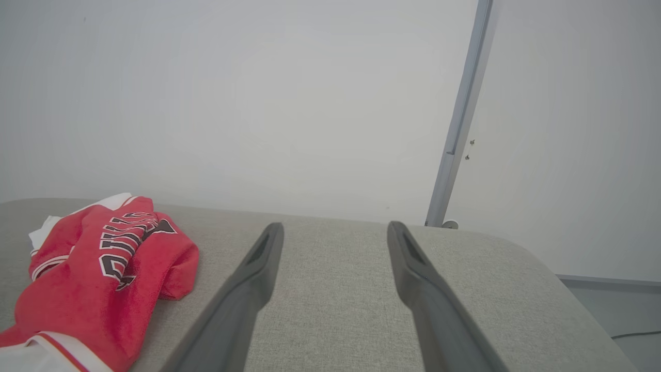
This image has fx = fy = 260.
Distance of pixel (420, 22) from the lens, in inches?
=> 18.8
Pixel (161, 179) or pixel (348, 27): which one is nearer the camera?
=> pixel (348, 27)
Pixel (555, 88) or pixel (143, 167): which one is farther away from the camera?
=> pixel (143, 167)
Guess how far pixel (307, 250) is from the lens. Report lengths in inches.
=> 14.8
